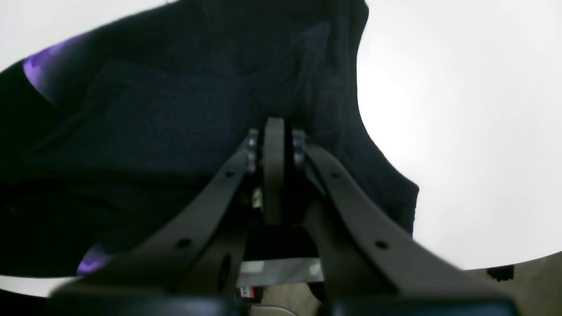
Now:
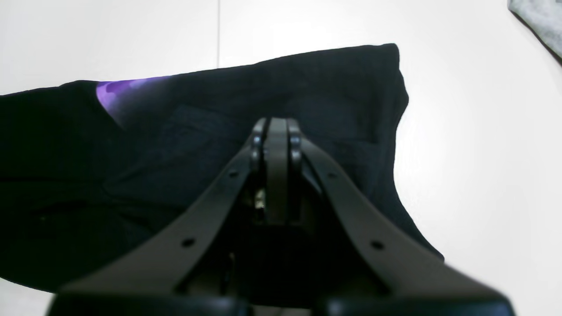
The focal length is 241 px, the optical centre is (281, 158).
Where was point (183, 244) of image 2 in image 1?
on the gripper
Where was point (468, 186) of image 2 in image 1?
[460, 44]
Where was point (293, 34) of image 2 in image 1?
out of view
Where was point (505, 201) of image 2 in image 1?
[503, 56]
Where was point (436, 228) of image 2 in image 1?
[425, 96]
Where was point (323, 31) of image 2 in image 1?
out of view
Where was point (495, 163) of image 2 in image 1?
[493, 13]
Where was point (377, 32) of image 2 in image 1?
out of view
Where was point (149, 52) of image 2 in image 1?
out of view
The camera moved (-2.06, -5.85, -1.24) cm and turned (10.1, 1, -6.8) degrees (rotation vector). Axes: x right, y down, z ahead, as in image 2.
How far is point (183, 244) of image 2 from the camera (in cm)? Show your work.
Match in image 1: it moves with the camera, so can't triangulate
Depth ~ 5.7 cm
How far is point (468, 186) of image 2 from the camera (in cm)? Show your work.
Match in image 1: (460, 44)
Lens distortion: small
Without the rotation = (460, 44) rotated by (-10.1, -1, 6.8) degrees = (453, 113)
Disparity in y = 113 - 186 = -73 px
Pixels from centre = 113 - 158 = -45 px
Depth = (focal length * move down - pixels from centre * move ahead) / disparity = (241 * (-5.85) - (-45) * (-1.24)) / (-73) = (-1409.85 - 55.8) / (-73) = -1465.65 / (-73) = 20.1 cm
